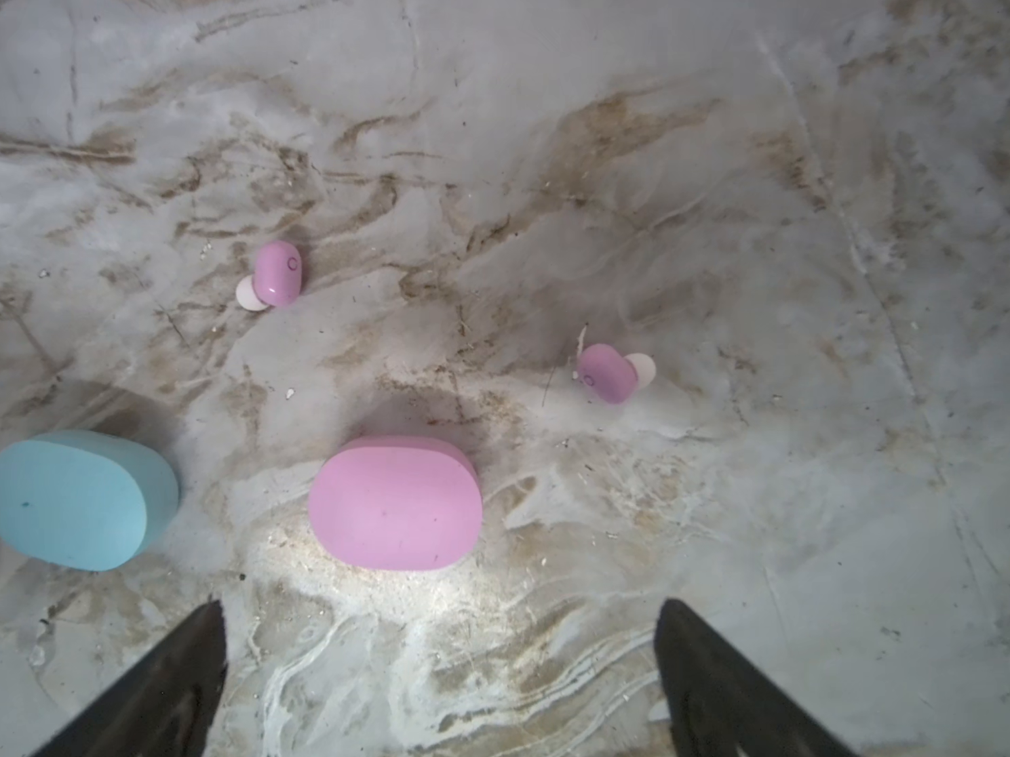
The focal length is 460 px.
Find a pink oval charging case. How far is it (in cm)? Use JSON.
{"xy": [394, 505], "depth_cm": 15.1}
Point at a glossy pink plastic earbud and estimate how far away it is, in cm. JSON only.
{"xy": [272, 288], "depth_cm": 15.9}
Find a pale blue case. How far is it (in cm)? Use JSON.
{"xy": [82, 491], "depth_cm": 15.6}
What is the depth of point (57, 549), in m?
0.158
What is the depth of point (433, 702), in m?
0.185
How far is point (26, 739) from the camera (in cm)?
19.4
